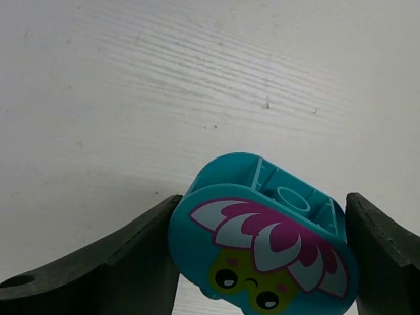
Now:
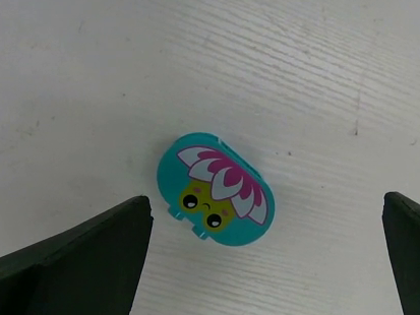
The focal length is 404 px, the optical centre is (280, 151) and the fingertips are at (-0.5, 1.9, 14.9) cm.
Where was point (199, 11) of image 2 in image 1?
[129, 15]
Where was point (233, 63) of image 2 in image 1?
[161, 56]
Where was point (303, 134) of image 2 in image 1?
[224, 110]
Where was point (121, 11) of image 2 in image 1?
[61, 18]
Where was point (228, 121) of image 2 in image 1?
[161, 104]
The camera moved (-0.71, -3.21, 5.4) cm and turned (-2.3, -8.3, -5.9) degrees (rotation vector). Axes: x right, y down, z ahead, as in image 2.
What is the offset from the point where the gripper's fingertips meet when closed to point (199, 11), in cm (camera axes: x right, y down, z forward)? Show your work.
In image 1: (129, 15)
Lens distortion: small, but there's too little parallax to triangulate reliably
Estimated depth: about 21.4 cm
Right of the camera = (x - centre x) * depth / focal length = (199 - 280) * 21.4 / 404 = -4.3 cm
Down from the camera = (y - centre y) * depth / focal length = (11 - 151) * 21.4 / 404 = -7.4 cm
From the fingertips = (right, down, depth) - fingertips = (-4.3, -7.4, 21.4) - (-0.5, 1.9, 14.9) = (-3.8, -9.3, 6.5) cm
Would the fingertips close on that exact spot? no
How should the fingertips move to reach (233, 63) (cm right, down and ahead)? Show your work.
In image 1: (161, 56)
Lens distortion: small
Corrected for the turn = (161, 56) rotated by (2.3, 8.3, 5.9) degrees = (232, 33)
Parallax in y = 33 - 63 = -30 px
Pixels from centre = 33 - 151 = -118 px
Depth = (focal length * move down - pixels from centre * move ahead) / parallax = (404 * (-3.21) - (-118) * 5.4) / (-30) = (-1296.84 - (-637.2)) / (-30) = -659.64 / (-30) = 22.0 cm
Right of the camera = (x - centre x) * depth / focal length = (233 - 280) * 22.0 / 404 = -2.6 cm
Down from the camera = (y - centre y) * depth / focal length = (63 - 151) * 22.0 / 404 = -4.8 cm
From the fingertips = (right, down, depth) - fingertips = (-2.6, -4.8, 22.0) - (-0.5, 1.9, 14.9) = (-2.1, -6.7, 7.1) cm
Would the fingertips close on that exact spot? no
